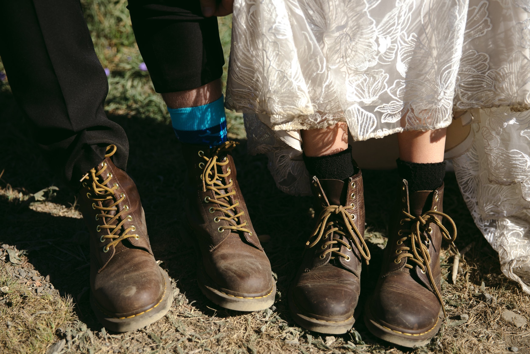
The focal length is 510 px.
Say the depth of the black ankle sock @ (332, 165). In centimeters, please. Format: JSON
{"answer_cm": 83.4}

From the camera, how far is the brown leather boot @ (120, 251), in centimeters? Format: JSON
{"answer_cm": 82.8}

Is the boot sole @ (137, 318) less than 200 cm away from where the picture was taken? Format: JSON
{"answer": true}

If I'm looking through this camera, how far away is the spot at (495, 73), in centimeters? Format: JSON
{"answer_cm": 74.5}

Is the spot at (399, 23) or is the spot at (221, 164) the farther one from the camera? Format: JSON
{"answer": "spot at (221, 164)"}

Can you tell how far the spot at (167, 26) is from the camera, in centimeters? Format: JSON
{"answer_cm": 77.4}

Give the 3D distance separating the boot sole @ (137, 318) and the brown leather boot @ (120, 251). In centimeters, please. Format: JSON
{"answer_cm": 11.7}

